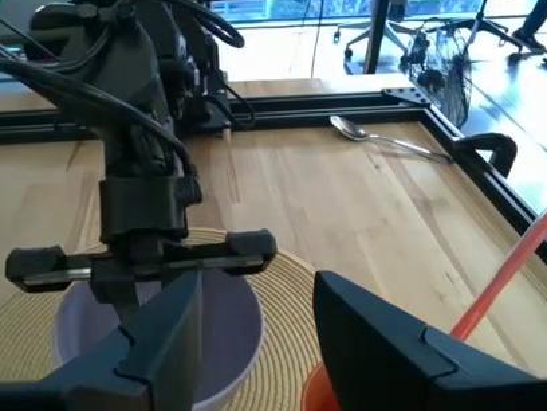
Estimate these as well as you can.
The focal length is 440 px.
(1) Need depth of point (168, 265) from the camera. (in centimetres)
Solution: 28.3 centimetres
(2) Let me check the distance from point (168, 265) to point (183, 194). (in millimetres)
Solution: 55 millimetres
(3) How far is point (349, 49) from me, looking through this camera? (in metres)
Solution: 3.116 metres
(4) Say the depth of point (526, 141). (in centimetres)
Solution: 229.2 centimetres
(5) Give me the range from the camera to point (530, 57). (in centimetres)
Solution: 319.1 centimetres
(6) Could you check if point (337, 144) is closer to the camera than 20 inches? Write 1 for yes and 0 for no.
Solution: 0
